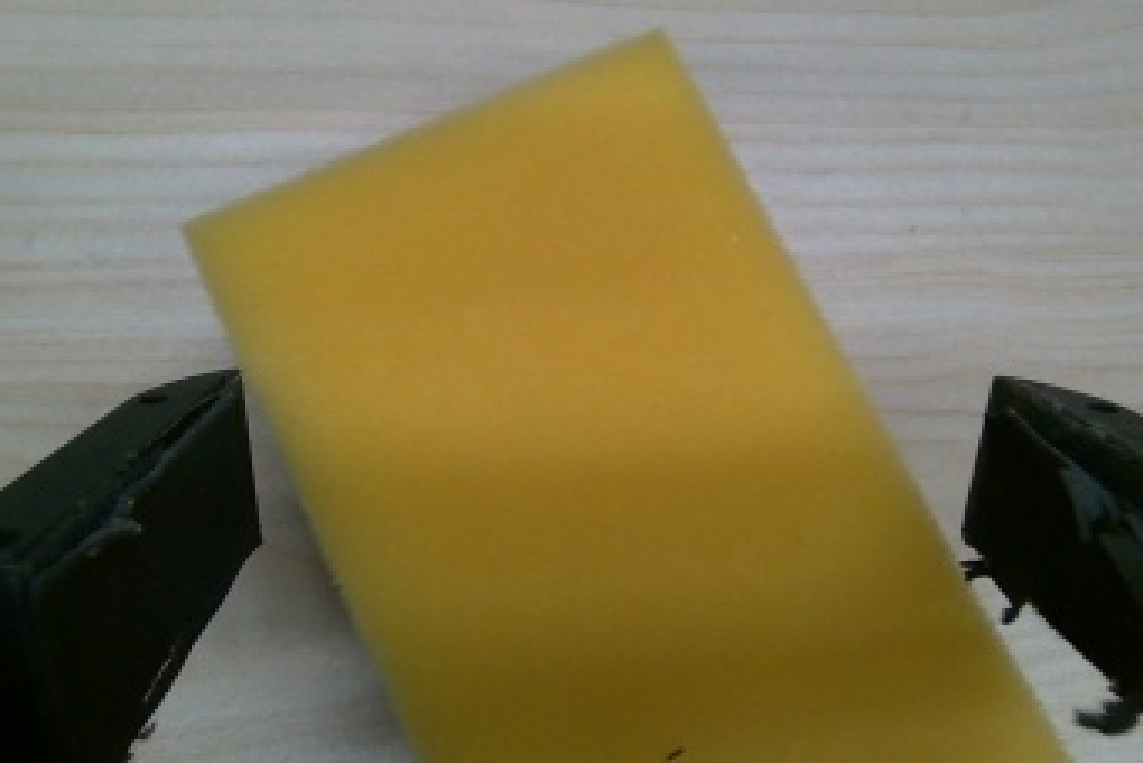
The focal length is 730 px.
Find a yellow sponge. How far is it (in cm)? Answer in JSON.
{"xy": [640, 559], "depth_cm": 8.5}
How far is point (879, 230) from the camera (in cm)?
13.4
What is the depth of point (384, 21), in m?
0.13
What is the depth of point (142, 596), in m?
0.07
